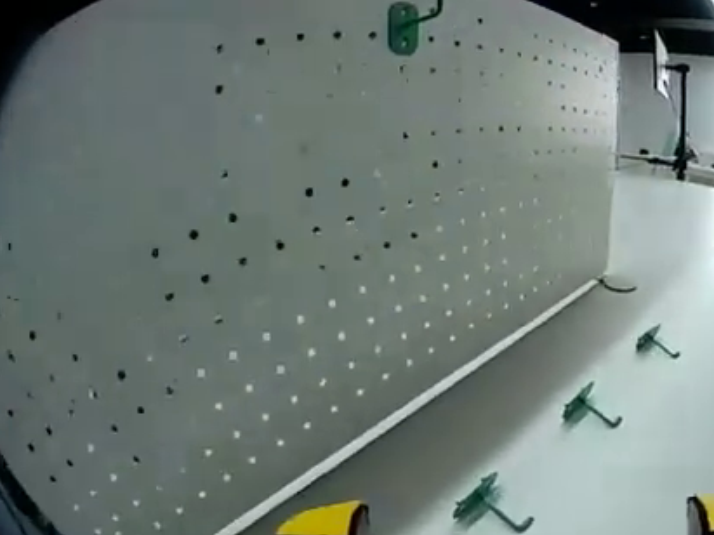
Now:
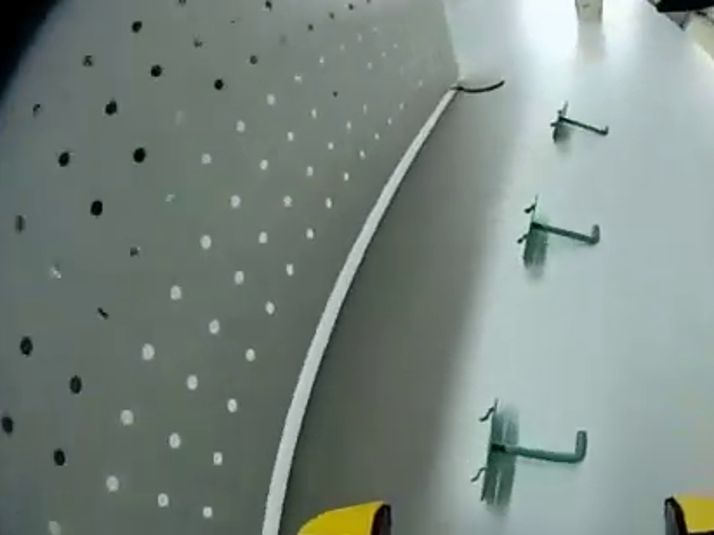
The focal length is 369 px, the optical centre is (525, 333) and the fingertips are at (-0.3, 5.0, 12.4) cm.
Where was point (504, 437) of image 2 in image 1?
[490, 497]
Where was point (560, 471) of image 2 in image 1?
[507, 531]
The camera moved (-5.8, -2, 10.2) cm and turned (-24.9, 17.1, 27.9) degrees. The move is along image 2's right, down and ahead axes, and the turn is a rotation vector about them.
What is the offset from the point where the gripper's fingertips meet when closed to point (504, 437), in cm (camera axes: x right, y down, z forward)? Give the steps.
In image 1: (490, 497)
Lens distortion: too large to triangulate
Estimated depth ≈ 15.9 cm
Right of the camera = (x − centre x) × depth / focal length = (504 − 525) × 15.9 / 369 = -0.9 cm
Down from the camera = (y − centre y) × depth / focal length = (437 − 333) × 15.9 / 369 = 4.5 cm
Offset = (right, down, depth) − fingertips = (-0.9, 4.5, 15.9) − (-0.3, 5.0, 12.4) = (-0.6, -0.5, 3.5) cm
If I closed now, would that point be between the fingertips? no
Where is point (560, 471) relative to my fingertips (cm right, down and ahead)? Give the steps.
In image 1: (507, 531)
Lens distortion: too large to triangulate
Estimated depth ≈ 14.9 cm
Right of the camera ≈ 1.5 cm
Down from the camera ≈ 5.9 cm
Offset = (right, down, depth) − fingertips = (1.5, 5.9, 14.9) − (-0.3, 5.0, 12.4) = (1.8, 0.9, 2.5) cm
If I closed now, would that point be between the fingertips? no
